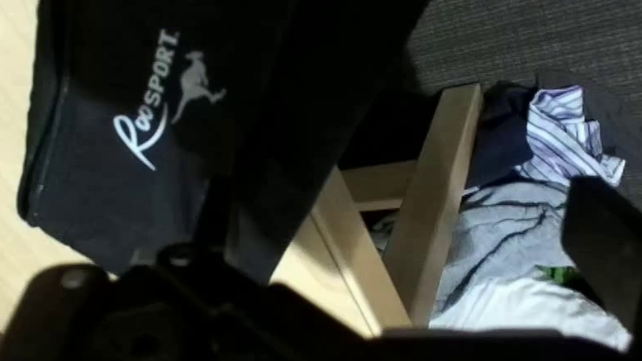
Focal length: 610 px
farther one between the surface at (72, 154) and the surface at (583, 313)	The surface at (583, 313).
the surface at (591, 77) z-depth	0.943 m.
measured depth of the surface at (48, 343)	0.092 m.
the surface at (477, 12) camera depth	0.937 m.
